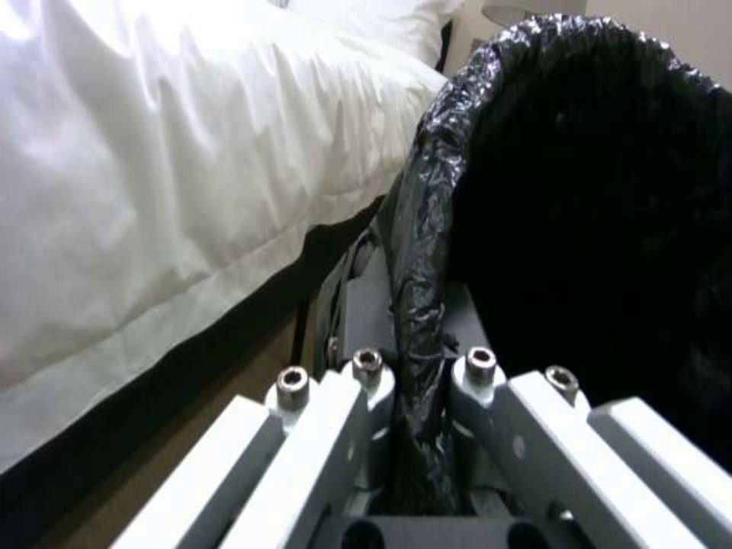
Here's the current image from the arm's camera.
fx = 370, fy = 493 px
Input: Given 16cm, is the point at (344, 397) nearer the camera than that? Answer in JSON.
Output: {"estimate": true}
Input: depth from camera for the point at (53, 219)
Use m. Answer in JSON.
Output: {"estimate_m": 0.202}
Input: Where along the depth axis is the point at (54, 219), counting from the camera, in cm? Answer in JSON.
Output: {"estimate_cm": 20.2}
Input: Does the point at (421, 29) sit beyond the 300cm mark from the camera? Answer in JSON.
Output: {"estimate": false}
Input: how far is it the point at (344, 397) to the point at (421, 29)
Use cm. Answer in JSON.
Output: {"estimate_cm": 154.7}
